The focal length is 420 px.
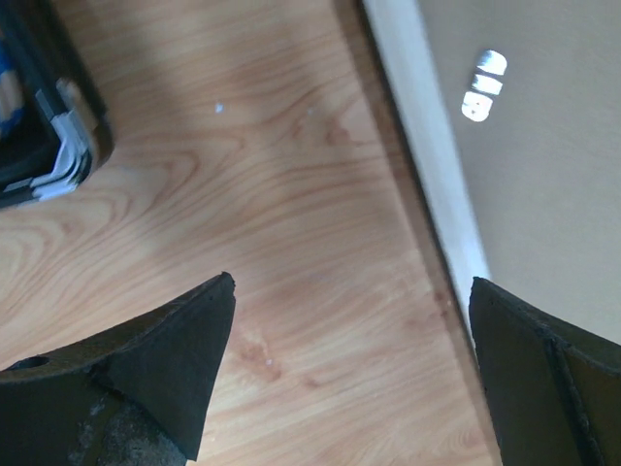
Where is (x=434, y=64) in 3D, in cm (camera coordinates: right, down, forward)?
(4.6, -6.2, 15.0)

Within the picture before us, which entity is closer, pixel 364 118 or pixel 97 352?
pixel 97 352

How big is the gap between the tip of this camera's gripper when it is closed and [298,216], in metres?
0.04

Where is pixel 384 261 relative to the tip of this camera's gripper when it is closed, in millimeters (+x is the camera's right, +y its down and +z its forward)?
(19, -6, 38)

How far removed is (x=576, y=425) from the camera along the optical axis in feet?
0.24

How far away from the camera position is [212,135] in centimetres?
15.7

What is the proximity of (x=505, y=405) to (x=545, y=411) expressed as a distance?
0.02 meters

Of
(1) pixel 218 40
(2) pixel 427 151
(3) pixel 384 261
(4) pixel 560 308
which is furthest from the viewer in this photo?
(4) pixel 560 308

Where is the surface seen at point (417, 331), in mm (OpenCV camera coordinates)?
(54, 50, 206)

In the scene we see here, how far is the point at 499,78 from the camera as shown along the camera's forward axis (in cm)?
15.4

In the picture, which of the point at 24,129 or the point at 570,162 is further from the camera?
the point at 570,162

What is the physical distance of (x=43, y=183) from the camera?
0.12 meters

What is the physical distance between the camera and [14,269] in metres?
0.17

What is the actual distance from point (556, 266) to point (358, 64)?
138 mm

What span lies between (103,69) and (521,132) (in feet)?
0.51

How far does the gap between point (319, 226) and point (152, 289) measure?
7.5cm

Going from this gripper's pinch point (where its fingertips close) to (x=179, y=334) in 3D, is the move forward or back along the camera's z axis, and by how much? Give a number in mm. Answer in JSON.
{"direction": "back", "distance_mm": 44}

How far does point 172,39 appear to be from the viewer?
14.2 cm

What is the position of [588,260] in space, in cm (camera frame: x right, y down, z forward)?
(14.0, 1.4, 19.6)

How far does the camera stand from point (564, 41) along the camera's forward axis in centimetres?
14.9

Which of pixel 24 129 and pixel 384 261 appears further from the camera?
pixel 384 261

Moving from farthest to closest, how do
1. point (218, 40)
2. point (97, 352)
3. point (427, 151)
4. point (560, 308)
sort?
point (560, 308) > point (427, 151) > point (218, 40) > point (97, 352)

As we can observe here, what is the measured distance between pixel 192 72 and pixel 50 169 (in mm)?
54

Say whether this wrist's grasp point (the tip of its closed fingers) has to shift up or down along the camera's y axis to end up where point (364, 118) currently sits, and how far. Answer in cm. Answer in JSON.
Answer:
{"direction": "up", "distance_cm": 6.2}

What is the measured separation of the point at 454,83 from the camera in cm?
15.4

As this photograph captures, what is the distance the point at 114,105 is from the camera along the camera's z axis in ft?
0.49

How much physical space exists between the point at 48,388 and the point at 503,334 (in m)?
0.10
